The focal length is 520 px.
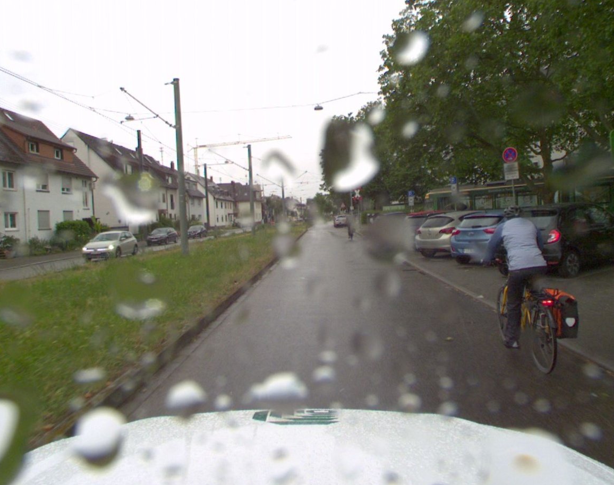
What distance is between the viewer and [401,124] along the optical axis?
2828cm

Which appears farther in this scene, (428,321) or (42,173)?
(42,173)

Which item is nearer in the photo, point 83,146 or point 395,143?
point 395,143

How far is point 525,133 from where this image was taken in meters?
36.6

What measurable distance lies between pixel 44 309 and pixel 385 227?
28.8 meters

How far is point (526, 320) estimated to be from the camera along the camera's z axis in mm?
5453

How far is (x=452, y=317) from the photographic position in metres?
7.89

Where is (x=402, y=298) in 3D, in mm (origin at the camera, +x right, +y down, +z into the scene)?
(1729, 1008, 9657)

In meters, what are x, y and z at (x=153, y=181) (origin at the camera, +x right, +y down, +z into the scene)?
(-20.03, -7.90, 65.66)

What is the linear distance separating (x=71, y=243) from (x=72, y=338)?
1395 inches

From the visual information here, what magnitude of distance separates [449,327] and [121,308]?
4.77 meters

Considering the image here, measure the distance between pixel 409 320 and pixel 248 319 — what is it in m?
2.42

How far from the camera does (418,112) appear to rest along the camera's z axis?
29.7 metres

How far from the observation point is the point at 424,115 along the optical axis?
102 feet

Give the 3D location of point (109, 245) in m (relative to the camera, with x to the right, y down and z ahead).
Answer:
(-9.98, 0.17, 25.45)

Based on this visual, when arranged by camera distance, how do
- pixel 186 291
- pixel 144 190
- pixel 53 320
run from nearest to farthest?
1. pixel 53 320
2. pixel 186 291
3. pixel 144 190

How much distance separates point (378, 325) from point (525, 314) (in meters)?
2.23

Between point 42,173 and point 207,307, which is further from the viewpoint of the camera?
point 42,173

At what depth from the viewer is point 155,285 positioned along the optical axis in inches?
394

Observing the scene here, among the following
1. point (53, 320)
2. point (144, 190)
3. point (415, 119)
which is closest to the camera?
point (53, 320)

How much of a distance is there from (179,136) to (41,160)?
2516cm

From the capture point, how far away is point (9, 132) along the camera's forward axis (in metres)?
37.5

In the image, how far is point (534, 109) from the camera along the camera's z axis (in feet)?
111
